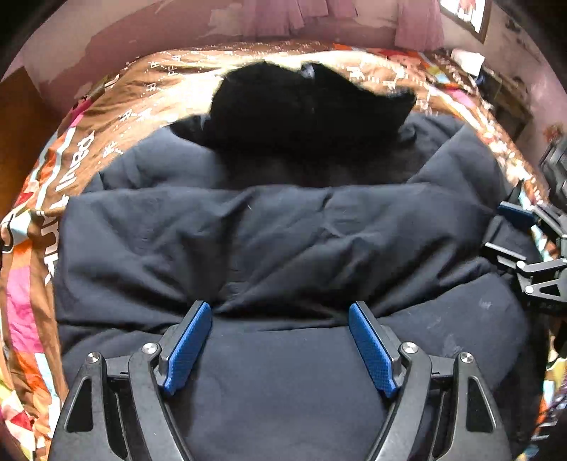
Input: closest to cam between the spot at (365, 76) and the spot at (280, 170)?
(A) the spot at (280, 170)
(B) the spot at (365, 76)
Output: (A) the spot at (280, 170)
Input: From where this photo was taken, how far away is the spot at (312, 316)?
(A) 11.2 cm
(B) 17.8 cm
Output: (A) 11.2 cm
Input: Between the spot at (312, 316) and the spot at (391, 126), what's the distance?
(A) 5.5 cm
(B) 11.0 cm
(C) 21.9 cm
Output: (C) 21.9 cm
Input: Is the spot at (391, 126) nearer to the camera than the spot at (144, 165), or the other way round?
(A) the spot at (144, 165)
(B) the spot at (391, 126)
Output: (A) the spot at (144, 165)
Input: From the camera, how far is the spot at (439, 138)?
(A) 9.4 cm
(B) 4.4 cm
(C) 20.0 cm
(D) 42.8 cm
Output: (C) 20.0 cm
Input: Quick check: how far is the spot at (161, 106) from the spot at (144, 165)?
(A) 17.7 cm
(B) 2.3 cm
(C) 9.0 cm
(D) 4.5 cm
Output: (A) 17.7 cm
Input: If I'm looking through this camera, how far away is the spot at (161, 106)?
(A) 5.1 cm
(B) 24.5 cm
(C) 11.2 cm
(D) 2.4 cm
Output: (B) 24.5 cm
